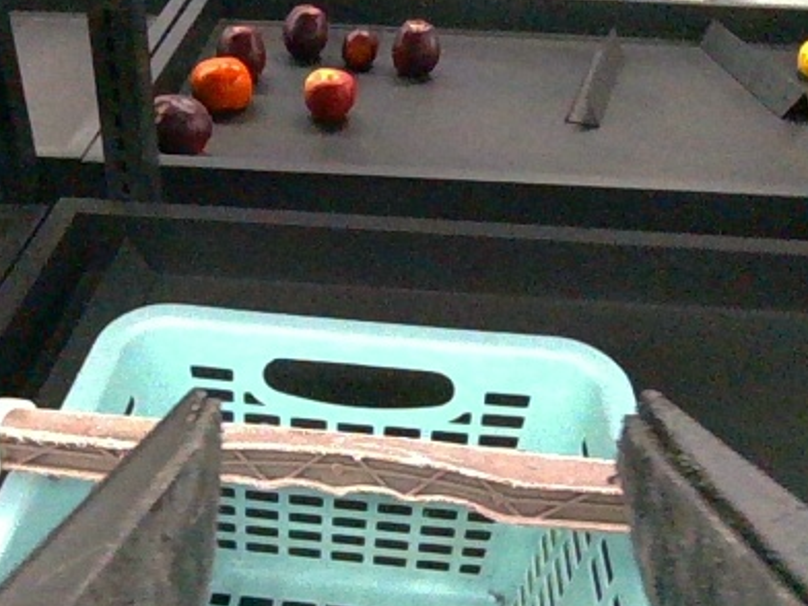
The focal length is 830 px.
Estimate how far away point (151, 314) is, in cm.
46.8
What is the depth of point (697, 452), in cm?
8.5
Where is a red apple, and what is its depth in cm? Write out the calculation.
Position in the image: (328, 87)
Opposite edges: (329, 69), (329, 122)
Size in pixels = 122 - 69 = 53 px
Real size ≈ 7.8 cm
Depth = focal length * real size / size in pixels = 830 * 7.8 / 53 = 122.2 cm
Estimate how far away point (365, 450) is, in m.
0.232
